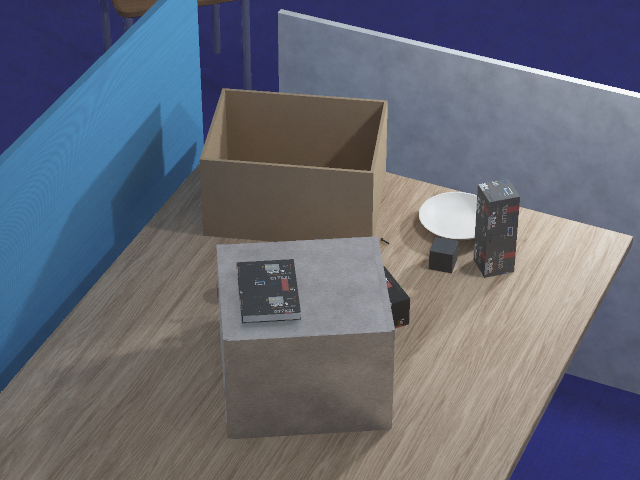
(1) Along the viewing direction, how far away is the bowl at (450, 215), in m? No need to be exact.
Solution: 4.5m.
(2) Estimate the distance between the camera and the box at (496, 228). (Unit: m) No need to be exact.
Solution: 4.3m.
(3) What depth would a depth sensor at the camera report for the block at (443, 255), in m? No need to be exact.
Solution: 4.3m.
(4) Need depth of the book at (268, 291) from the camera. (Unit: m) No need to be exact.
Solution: 3.9m.
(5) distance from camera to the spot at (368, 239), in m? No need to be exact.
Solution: 4.0m.
